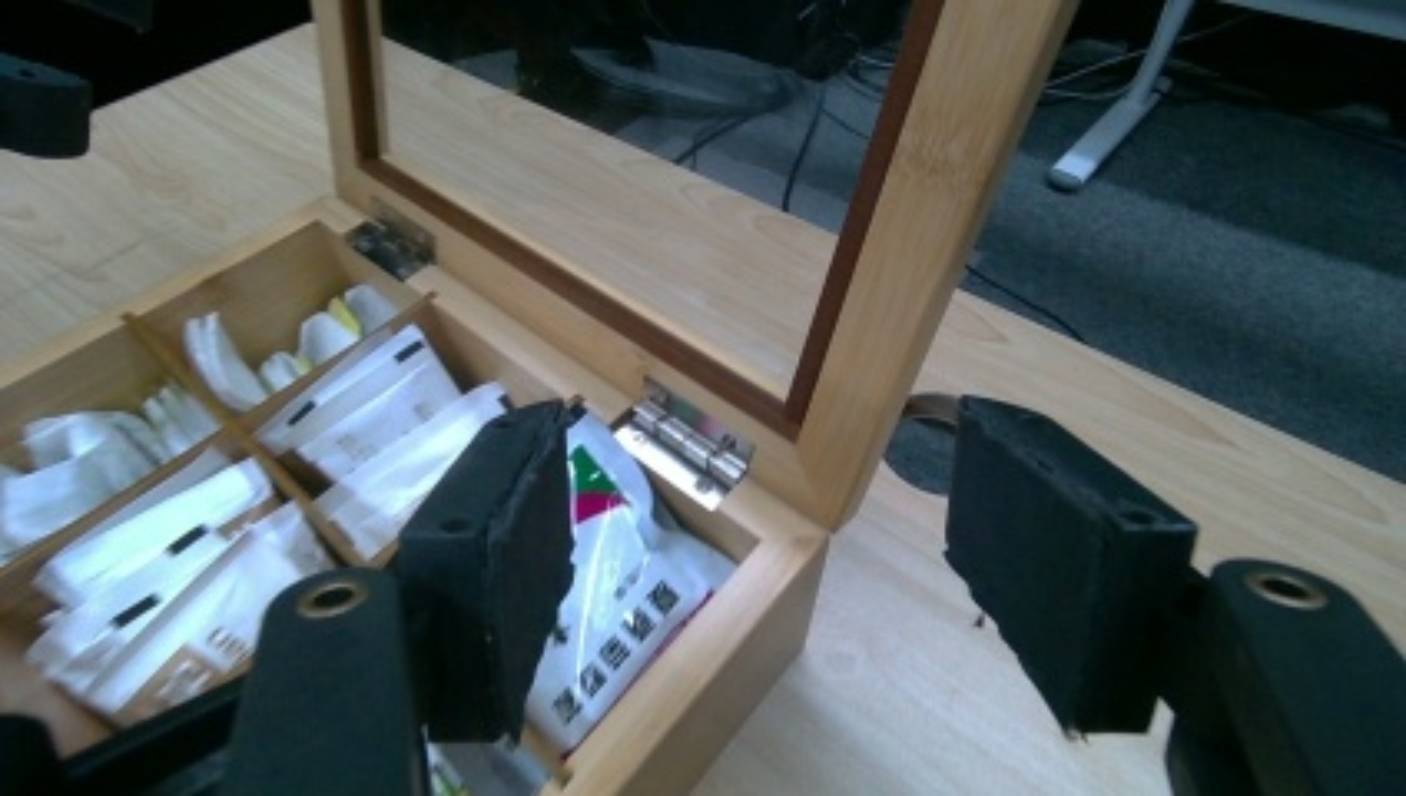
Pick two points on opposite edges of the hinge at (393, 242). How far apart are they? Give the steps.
Real size ≈ 2.0 cm
Edge pixels: (378, 266), (409, 219)
Size in pixels = √((409 − 378)² + (266 − 219)²) = 56 px
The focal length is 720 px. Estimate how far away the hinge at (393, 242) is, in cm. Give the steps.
Distance = focal length × real size ÷ size in pixels = 720 × 2.0 ÷ 56 = 25.7 cm
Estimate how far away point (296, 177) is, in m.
0.41
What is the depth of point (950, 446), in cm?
28.5
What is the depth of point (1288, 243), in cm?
135.2
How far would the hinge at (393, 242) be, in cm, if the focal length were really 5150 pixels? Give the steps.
Distance = focal length × real size ÷ size in pixels = 5150 × 2.0 ÷ 56 = 183.9 cm
